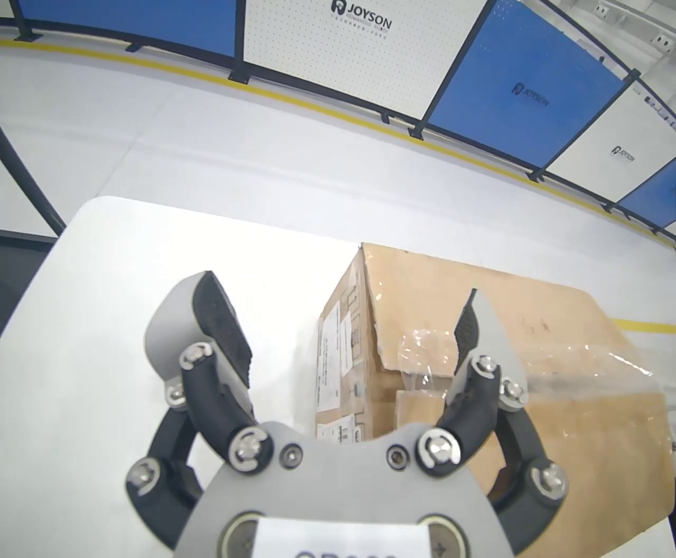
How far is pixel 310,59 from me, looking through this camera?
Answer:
Along the camera's viewing axis, pixel 310,59 is 173.3 centimetres out.
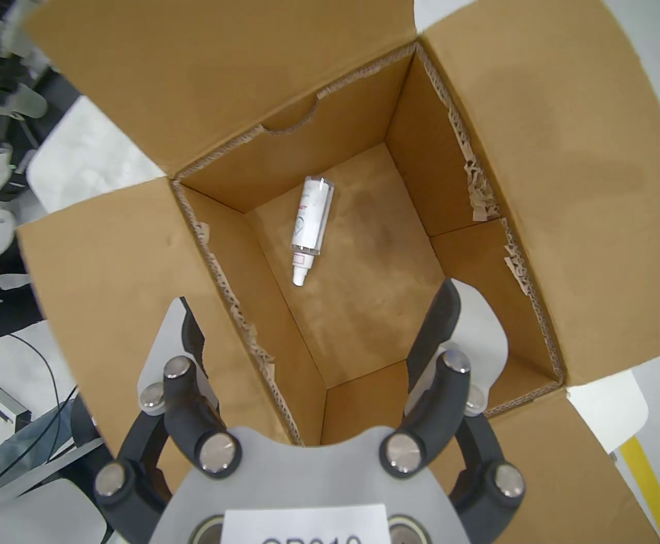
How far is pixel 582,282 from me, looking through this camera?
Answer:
Along the camera's viewing axis, pixel 582,282 is 17.0 centimetres out.
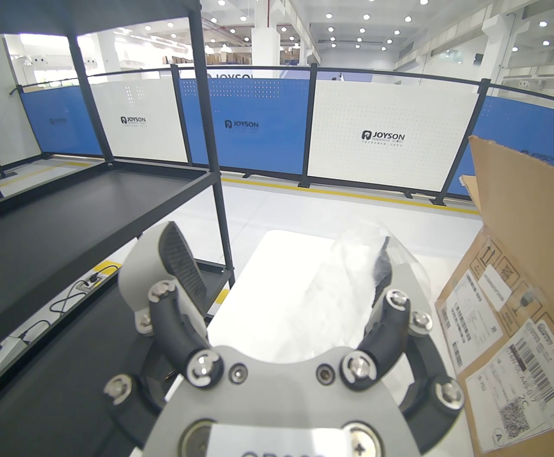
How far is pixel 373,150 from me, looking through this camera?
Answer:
Along the camera's viewing axis, pixel 373,150 is 211.9 centimetres out.
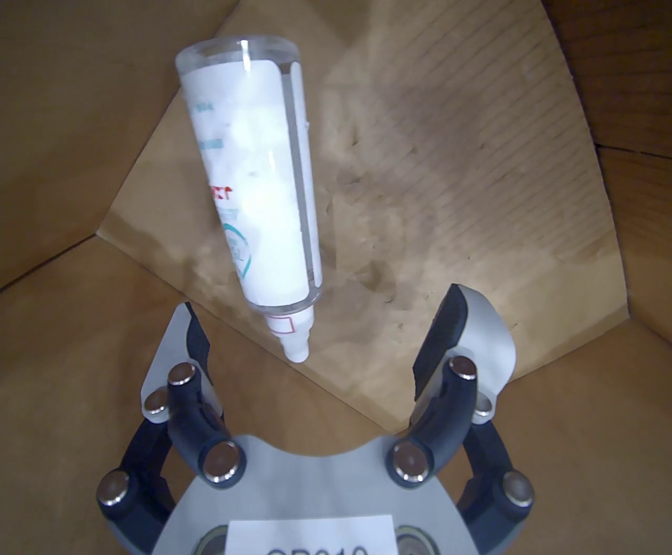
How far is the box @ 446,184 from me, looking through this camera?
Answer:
Along the camera's viewing axis, the box @ 446,184 is 13.3 centimetres out.
